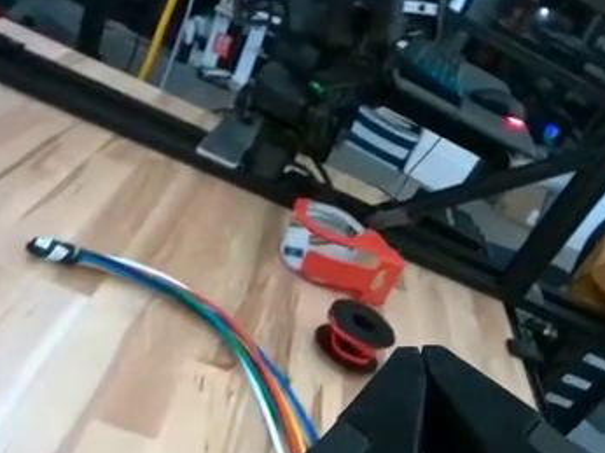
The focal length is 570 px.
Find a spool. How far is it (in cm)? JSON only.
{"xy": [357, 333], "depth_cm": 51.0}
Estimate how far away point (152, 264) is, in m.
0.512
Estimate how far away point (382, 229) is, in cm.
74.4
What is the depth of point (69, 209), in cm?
52.1
